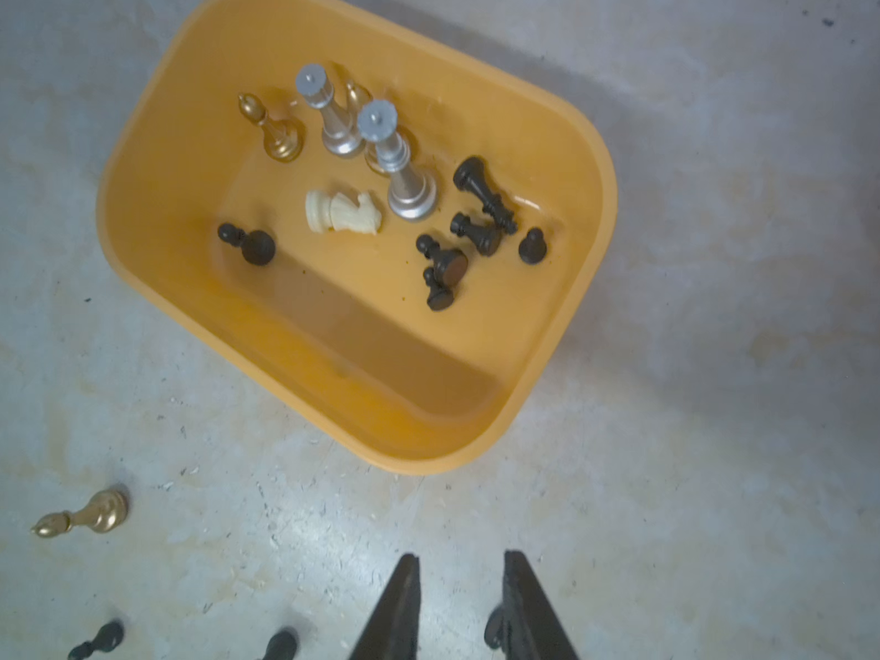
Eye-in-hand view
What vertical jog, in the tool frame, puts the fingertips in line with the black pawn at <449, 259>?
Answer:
up by 35 mm
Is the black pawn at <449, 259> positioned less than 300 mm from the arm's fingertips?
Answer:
yes
